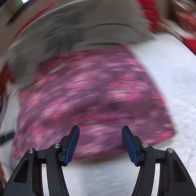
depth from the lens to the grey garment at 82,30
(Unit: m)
0.232m.

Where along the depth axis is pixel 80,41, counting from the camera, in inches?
10.0in.

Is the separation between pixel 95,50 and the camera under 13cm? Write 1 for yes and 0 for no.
0

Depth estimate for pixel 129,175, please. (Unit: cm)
11.5cm.

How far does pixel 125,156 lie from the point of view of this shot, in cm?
13.3cm.

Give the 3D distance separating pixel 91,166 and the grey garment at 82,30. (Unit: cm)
35.4cm.

